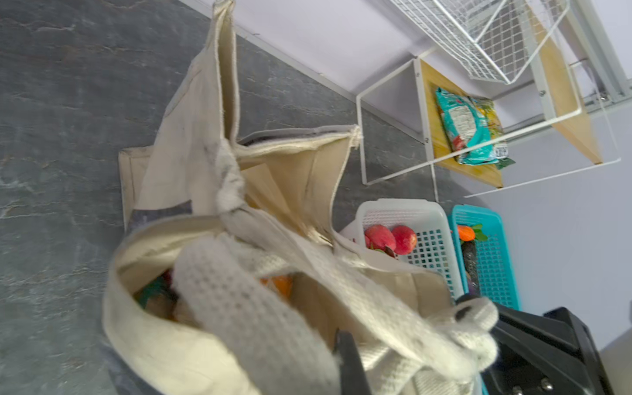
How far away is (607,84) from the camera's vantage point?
0.610 metres

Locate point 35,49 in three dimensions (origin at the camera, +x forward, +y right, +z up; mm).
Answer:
(331, -322, 159)

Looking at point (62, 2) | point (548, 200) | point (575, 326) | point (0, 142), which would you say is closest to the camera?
point (575, 326)

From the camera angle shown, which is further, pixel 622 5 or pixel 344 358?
pixel 622 5

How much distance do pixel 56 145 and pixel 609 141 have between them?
1.015 m

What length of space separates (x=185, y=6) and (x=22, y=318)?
43.5 cm

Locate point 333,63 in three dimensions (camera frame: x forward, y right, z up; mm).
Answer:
(616, 38, 265)

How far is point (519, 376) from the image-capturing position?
0.217m

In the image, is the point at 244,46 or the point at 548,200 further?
the point at 548,200

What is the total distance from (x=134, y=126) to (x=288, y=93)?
0.272 metres

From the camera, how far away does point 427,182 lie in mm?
794

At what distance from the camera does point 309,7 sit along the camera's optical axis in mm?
500

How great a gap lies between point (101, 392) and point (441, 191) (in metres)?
0.795

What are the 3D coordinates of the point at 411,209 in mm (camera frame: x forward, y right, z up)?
(548, 178, -20)

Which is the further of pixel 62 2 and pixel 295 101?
pixel 295 101

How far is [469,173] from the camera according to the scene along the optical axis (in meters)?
0.587

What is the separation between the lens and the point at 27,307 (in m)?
0.288

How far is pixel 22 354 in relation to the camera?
0.281 metres

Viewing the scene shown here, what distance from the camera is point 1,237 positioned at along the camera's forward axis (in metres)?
0.287

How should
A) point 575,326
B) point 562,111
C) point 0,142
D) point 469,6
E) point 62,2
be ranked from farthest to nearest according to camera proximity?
1. point 469,6
2. point 562,111
3. point 62,2
4. point 0,142
5. point 575,326

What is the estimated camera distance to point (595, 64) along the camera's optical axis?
558 mm

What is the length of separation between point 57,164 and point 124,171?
0.205 ft

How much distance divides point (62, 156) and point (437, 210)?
59.3 cm
